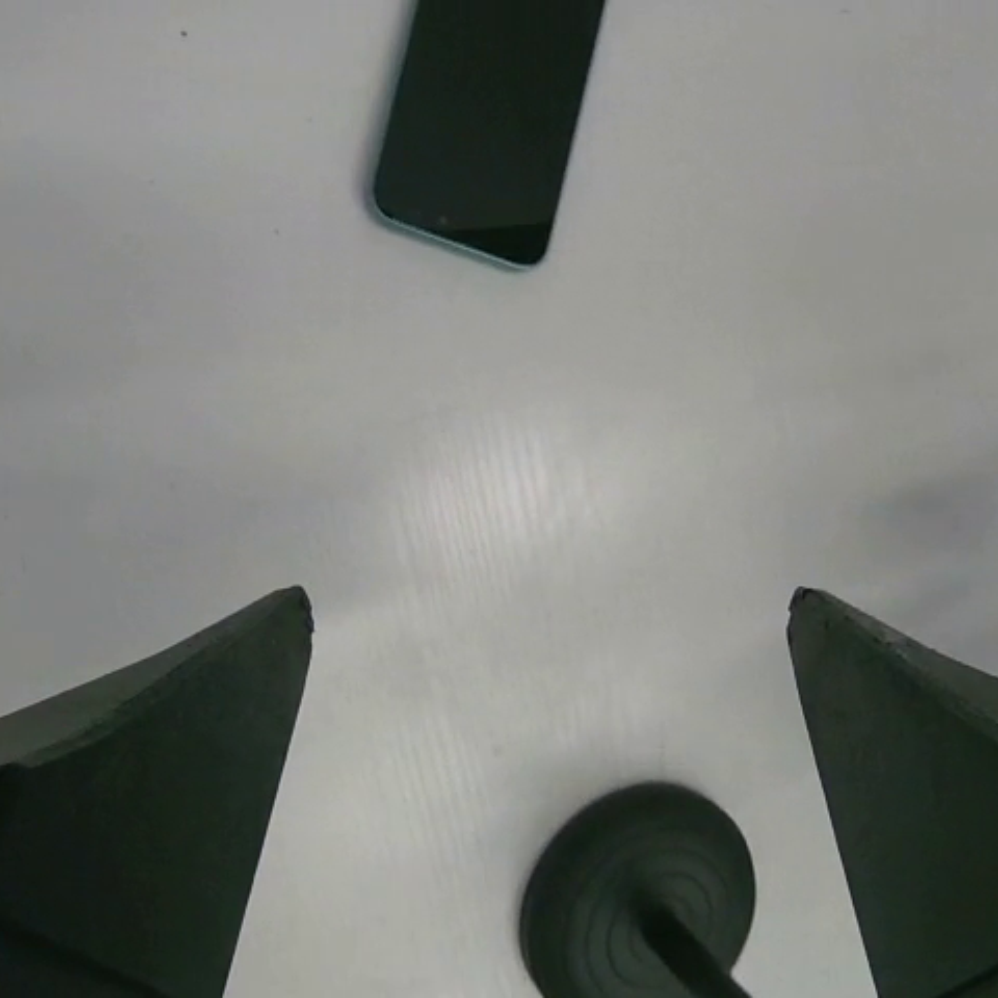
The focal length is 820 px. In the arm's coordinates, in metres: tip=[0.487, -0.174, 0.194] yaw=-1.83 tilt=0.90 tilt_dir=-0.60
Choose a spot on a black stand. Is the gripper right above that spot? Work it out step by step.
Black stand: pixel (639, 905)
Spot straight below the gripper: (371, 534)
Offset right in the picture: about 0.106 m
Offset up in the picture: about -0.159 m
Picture right, in the arm's axes = (cos(yaw), sin(yaw)) = (cos(-1.83), sin(-1.83)) = (-0.256, -0.967)
Picture up, in the arm's axes = (-sin(yaw), cos(yaw)) = (0.967, -0.256)
Move = offset right * picture right + offset up * picture up = 0.106 * (-0.256, -0.967) + (-0.159) * (0.967, -0.256) = (-0.181, -0.062) m
New position = tip + move = (0.487, -0.174) + (-0.181, -0.062) = (0.306, -0.236) m
Length of the move = sqrt((-0.181)^2 + (-0.062)^2) = 0.191 m
Lined up (within 0.02 m)? 0.191 >= 0.02, so no
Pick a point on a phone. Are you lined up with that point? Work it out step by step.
Phone: pixel (495, 71)
Spot straight below the gripper: (371, 534)
Offset right in the picture: about 0.044 m
Offset up in the picture: about 0.174 m
Picture right, in the arm's axes = (cos(yaw), sin(yaw)) = (cos(-1.83), sin(-1.83)) = (-0.256, -0.967)
Picture up, in the arm's axes = (-sin(yaw), cos(yaw)) = (0.967, -0.256)
Move = offset right * picture right + offset up * picture up = 0.044 * (-0.256, -0.967) + 0.174 * (0.967, -0.256) = (0.157, -0.087) m
New position = tip + move = (0.487, -0.174) + (0.157, -0.087) = (0.644, -0.261) m
Length of the move = sqrt(0.157^2 + (-0.087)^2) = 0.179 m
Lined up (within 0.02 m)? 0.179 >= 0.02, so no
